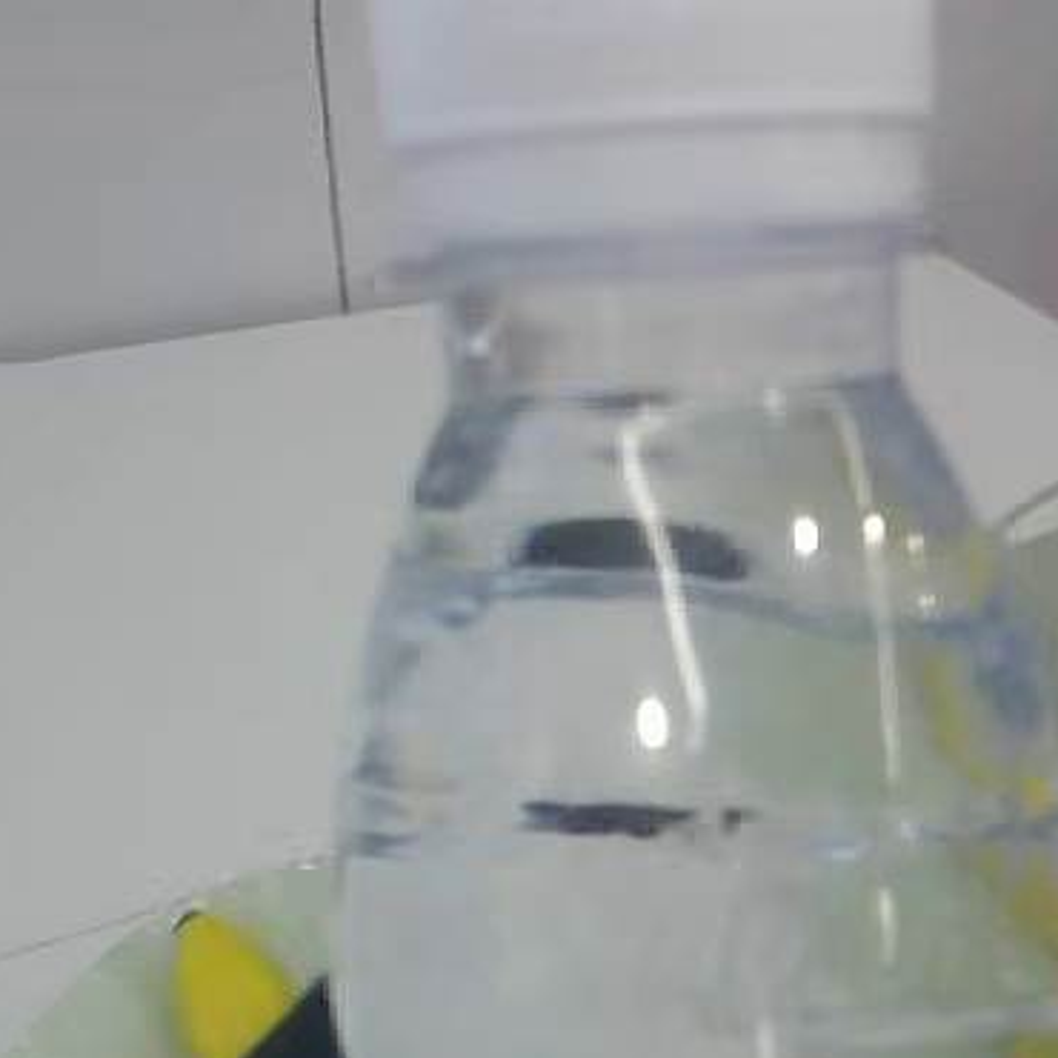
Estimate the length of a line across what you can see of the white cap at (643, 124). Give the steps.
Physical size ≈ 4.8 cm
Opposite edges: (387, 124), (925, 124)
Size in the image = 925 - 387 = 538 px
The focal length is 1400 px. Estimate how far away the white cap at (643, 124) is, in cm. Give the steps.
Distance from the camera = focal length × physical size / size in the image = 1400 × 4.8 / 538 = 12.5 cm
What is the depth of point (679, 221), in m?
0.124
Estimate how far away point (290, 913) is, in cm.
53.5
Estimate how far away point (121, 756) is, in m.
0.665
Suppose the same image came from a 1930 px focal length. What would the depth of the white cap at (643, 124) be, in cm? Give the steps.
Distance from the camera = focal length × physical size / size in the image = 1930 × 4.8 / 538 = 17.2 cm
